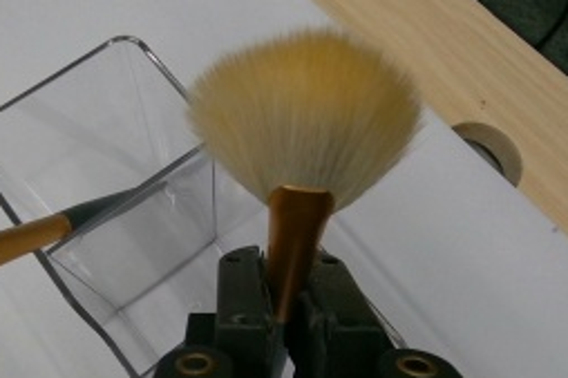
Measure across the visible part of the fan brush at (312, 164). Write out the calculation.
Physical size ≈ 2.9 cm
Edges: (250, 191), (416, 119)
Size in pixels = √((416 − 250)² + (191 − 119)²) = 181 px
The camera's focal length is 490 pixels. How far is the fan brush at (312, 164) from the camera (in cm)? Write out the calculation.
Depth = focal length × physical size / size in pixels = 490 × 2.9 / 181 = 7.9 cm
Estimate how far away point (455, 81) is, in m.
0.30
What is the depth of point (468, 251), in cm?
24.0
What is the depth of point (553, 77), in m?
0.30
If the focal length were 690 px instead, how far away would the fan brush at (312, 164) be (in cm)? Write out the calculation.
Depth = focal length × physical size / size in pixels = 690 × 2.9 / 181 = 11.1 cm
